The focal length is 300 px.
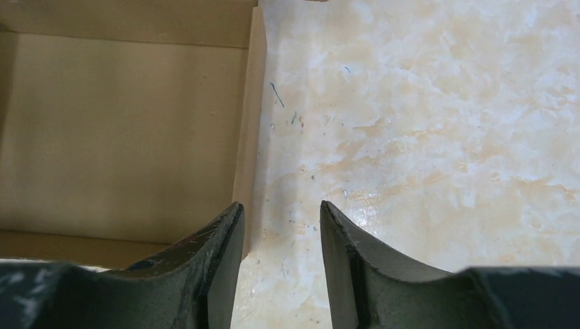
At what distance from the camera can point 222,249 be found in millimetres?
97

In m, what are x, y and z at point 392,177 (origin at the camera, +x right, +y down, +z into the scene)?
(0.087, 0.010, 0.252)

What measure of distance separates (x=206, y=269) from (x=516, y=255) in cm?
27.2

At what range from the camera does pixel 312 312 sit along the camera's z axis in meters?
0.242

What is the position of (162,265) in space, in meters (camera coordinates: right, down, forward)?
(-0.031, 0.024, 0.072)

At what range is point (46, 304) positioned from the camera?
3.1cm

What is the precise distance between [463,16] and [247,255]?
0.285 m

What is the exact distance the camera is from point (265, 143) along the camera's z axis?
25.6 cm

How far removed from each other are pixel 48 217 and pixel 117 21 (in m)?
0.176

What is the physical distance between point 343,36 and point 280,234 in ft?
0.601

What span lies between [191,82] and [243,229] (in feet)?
0.557

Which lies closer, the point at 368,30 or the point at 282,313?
the point at 282,313

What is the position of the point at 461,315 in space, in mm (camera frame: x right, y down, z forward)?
(21, 19, 37)

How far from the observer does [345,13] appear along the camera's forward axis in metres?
0.267

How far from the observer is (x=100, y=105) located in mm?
260

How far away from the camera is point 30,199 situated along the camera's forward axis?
0.252 m

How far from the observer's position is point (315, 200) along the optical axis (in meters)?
0.251

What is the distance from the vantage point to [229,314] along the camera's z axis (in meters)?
0.112

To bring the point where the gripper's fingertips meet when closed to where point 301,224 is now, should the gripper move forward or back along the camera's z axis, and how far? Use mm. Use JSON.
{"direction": "forward", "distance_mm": 100}

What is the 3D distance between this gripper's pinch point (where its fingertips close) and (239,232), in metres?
0.028

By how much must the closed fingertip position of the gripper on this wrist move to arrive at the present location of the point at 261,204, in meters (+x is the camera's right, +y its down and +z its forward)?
(-0.020, 0.012, 0.102)

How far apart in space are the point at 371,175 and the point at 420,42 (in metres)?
0.128

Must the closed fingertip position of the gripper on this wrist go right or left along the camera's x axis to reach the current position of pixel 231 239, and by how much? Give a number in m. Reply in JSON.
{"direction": "left", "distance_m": 0.018}
